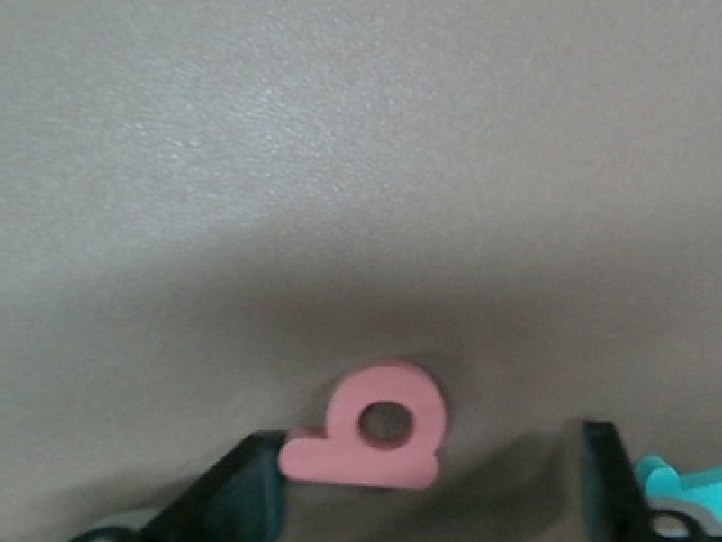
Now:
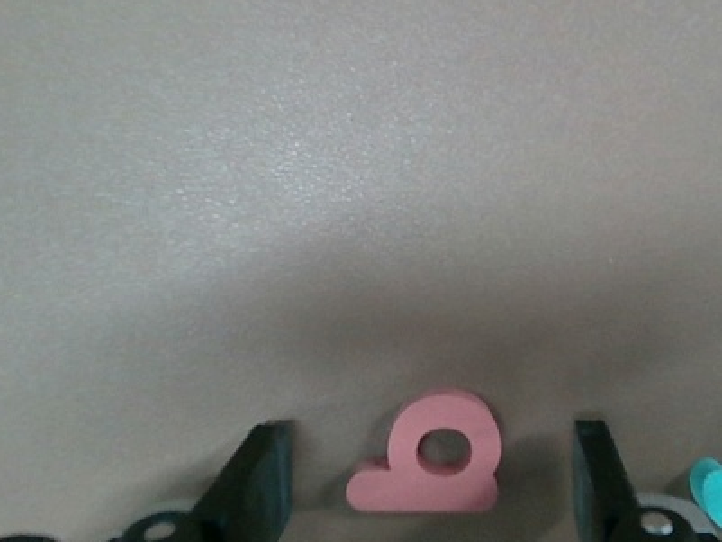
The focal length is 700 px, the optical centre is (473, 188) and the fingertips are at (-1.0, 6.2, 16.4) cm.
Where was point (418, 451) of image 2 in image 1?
[360, 422]
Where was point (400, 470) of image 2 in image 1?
[338, 440]
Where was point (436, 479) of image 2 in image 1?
[375, 452]
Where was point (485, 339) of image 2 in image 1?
[441, 315]
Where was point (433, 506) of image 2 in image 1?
[369, 480]
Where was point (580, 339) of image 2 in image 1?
[540, 325]
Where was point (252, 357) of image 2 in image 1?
[194, 339]
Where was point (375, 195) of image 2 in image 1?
[345, 154]
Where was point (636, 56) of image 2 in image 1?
[626, 44]
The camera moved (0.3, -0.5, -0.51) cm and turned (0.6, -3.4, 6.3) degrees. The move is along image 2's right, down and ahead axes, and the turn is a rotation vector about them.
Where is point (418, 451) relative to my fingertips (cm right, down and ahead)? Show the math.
Match in image 1: (360, 422)
Lens distortion: small
With the camera's turn undone = (360, 422) rotated by (-0.6, 3.4, -6.3) degrees = (428, 437)
Parallax in y = 437 - 451 = -14 px
Pixels from centre = 437 - 188 = 249 px
Depth = (focal length * move down - pixels from centre * move ahead) / parallax = (700 * (-0.5) - 249 * (-0.51)) / (-14) = (-350 - (-126.99)) / (-14) = -223.01 / (-14) = 15.9 cm
Right of the camera = (x - centre x) * depth / focal length = (418 - 473) * 15.9 / 700 = -1.2 cm
Down from the camera = (y - centre y) * depth / focal length = (451 - 188) * 15.9 / 700 = 6.0 cm
From the fingertips = (right, down, depth) - fingertips = (-1.2, 6.0, 15.9) - (-1.0, 6.2, 16.4) = (-0.2, -0.2, -0.5) cm
Is that point where the fingertips would close? yes
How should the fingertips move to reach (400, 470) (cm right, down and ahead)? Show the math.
Match in image 1: (338, 440)
Lens distortion: small, but the parallax is too slight for a reliable depth
Estimated depth ~ 15.0 cm
Right of the camera = (x - centre x) * depth / focal length = (400 - 473) * 15.0 / 700 = -1.6 cm
Down from the camera = (y - centre y) * depth / focal length = (470 - 188) * 15.0 / 700 = 6.0 cm
From the fingertips = (right, down, depth) - fingertips = (-1.6, 6.0, 15.0) - (-1.0, 6.2, 16.4) = (-0.6, -0.2, -1.4) cm
Is that point where the fingertips would close? yes
